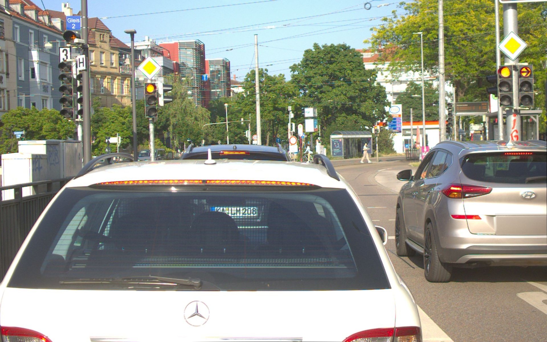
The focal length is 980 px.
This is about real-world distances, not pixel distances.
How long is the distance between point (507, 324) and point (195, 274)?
592cm

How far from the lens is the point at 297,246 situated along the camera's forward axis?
139 inches

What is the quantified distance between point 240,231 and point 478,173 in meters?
7.34

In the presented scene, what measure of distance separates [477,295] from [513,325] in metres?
1.81

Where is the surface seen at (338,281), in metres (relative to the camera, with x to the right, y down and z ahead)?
(0.26, 0.44, 3.80)

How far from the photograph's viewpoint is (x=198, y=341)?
3299 millimetres

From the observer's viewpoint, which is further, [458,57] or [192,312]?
[458,57]

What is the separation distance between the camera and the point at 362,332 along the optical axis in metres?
3.32

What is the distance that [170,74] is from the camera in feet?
75.0

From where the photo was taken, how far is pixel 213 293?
3335 millimetres

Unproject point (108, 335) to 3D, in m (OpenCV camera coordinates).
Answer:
(-0.56, 0.57, 3.33)

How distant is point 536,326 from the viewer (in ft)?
28.7

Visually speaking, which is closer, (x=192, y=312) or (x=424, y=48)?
(x=192, y=312)

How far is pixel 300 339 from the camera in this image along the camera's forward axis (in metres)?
3.32

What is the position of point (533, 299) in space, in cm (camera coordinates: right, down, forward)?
(271, 136, 1012)

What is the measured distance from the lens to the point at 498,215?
10414 millimetres

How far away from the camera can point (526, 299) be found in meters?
10.2

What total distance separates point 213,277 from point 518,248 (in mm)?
7636

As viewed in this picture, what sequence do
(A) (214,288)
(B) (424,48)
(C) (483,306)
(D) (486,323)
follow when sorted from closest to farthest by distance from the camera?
(A) (214,288), (D) (486,323), (C) (483,306), (B) (424,48)

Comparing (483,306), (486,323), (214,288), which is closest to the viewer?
(214,288)

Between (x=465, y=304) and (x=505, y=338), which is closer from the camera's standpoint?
(x=505, y=338)

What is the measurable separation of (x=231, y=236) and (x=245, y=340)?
530mm

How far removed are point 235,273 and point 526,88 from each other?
73972 mm
